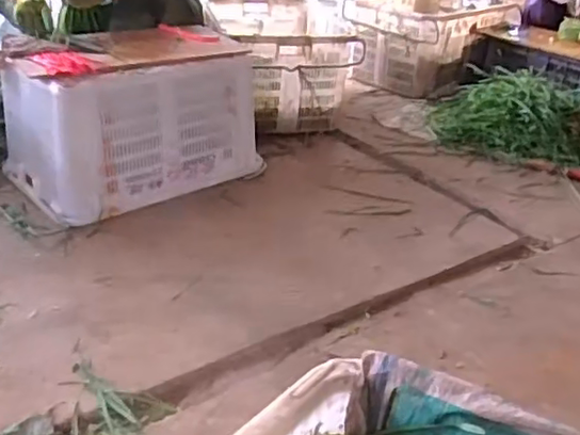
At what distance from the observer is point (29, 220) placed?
163.7cm

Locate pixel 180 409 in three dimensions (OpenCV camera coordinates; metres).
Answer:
(-0.194, 0.341, 1.158)

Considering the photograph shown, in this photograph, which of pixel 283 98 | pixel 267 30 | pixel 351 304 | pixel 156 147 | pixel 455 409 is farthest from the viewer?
pixel 267 30

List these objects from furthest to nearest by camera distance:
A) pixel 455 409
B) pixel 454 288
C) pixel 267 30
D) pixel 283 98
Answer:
1. pixel 267 30
2. pixel 283 98
3. pixel 454 288
4. pixel 455 409

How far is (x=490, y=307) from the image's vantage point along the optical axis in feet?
4.917

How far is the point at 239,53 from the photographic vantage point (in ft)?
5.946

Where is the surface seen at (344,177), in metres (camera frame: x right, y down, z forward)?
(0.169, -0.123, 2.009)

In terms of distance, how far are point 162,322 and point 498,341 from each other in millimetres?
702

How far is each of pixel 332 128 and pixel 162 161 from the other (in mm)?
771

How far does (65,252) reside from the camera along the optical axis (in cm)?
149.9

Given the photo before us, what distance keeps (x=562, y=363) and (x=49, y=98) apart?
125.2 centimetres

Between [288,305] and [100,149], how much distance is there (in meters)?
0.635

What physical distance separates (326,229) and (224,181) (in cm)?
36.9

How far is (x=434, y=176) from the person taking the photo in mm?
2101

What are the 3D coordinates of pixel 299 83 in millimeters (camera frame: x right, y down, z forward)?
(31, -453, 2212)

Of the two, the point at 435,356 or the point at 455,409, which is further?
the point at 435,356

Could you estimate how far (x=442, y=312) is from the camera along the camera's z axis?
1.462 m

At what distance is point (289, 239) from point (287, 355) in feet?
1.365

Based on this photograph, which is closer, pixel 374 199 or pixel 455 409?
pixel 455 409

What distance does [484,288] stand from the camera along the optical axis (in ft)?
5.169

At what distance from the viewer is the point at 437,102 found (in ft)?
8.549

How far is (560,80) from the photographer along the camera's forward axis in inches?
101.89

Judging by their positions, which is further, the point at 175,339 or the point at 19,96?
the point at 19,96
